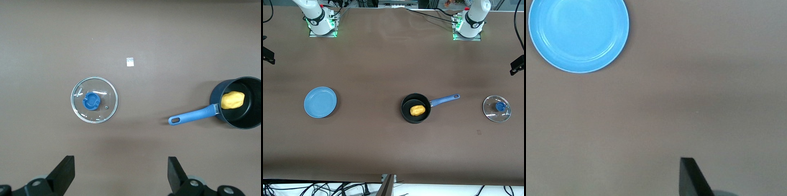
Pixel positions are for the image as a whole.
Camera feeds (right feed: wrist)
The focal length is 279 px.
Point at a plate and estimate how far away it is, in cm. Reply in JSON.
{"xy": [579, 23], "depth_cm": 56.9}
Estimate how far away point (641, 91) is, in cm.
61.6
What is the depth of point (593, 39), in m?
0.58
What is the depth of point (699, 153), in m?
0.66
